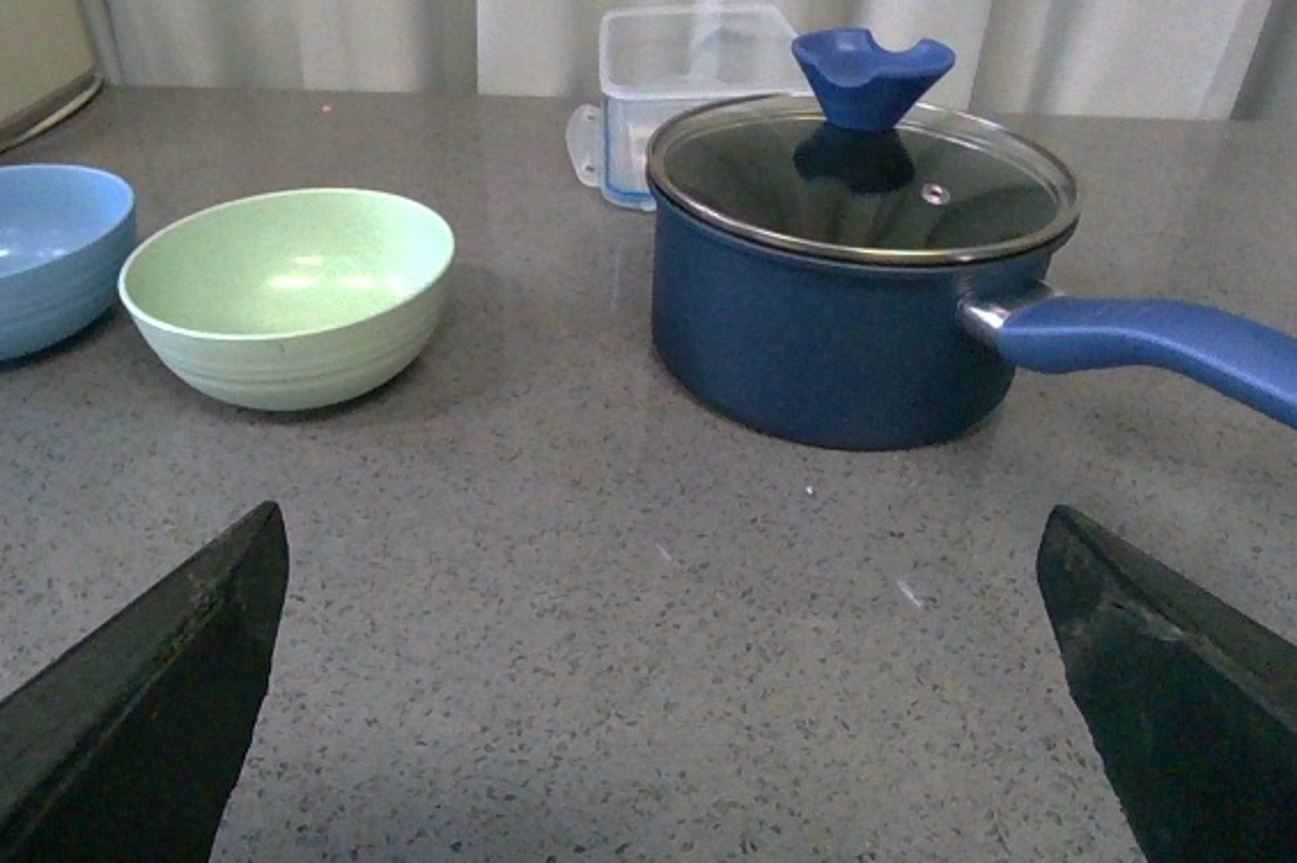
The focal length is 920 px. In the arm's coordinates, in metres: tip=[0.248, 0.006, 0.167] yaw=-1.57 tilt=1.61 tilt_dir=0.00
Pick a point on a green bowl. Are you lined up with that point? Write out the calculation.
Green bowl: at (285, 301)
Going straight down, the gripper lands: below the image
Gap right in the image ≈ -0.147 m
Gap up in the image ≈ 0.307 m
Image right, in the arm's axes = (cos(yaw), sin(yaw)) = (cos(-1.57), sin(-1.57)) = (0.001, -1.000)
Image up, in the arm's axes = (-sin(yaw), cos(yaw)) = (1.000, 0.001)
Move = gap right × image right + gap up × image up = -0.147 × (0.001, -1.000) + 0.307 × (1.000, 0.001) = (0.307, 0.147) m
Target = tip + move = (0.248, 0.006) + (0.307, 0.147) = (0.555, 0.153) m
Distance to move = √(0.307² + 0.147²) = 0.340 m
Lined up (within 0.02 m)? 0.340 ≥ 0.02, so no
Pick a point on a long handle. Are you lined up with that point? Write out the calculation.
Long handle: at (1045, 333)
Going straight down, the gripper lands: below the image
Gap right in the image ≈ 0.138 m
Gap up in the image ≈ 0.173 m
Image right, in the arm's axes = (cos(yaw), sin(yaw)) = (cos(-1.57), sin(-1.57)) = (0.001, -1.000)
Image up, in the arm's axes = (-sin(yaw), cos(yaw)) = (1.000, 0.001)
Move = gap right × image right + gap up × image up = 0.138 × (0.001, -1.000) + 0.173 × (1.000, 0.001) = (0.173, -0.138) m
Target = tip + move = (0.248, 0.006) + (0.173, -0.138) = (0.421, -0.132) m
Distance to move = √(0.173² + (-0.138)²) = 0.221 m
Lined up (within 0.02 m)? 0.221 ≥ 0.02, so no
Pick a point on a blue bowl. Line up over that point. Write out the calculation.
Blue bowl: at (10, 276)
Going straight down, the gripper lands: below the image
Gap right in the image ≈ -0.234 m
Gap up in the image ≈ 0.249 m
Image right, in the arm's axes = (cos(yaw), sin(yaw)) = (cos(-1.57), sin(-1.57)) = (0.001, -1.000)
Image up, in the arm's axes = (-sin(yaw), cos(yaw)) = (1.000, 0.001)
Move = gap right × image right + gap up × image up = -0.234 × (0.001, -1.000) + 0.249 × (1.000, 0.001) = (0.249, 0.234) m
Target = tip + move = (0.248, 0.006) + (0.249, 0.234) = (0.497, 0.240) m
Distance to move = √(0.249² + 0.234²) = 0.342 m
Already lined up (within 0.02 m)? 0.342 ≥ 0.02, so no
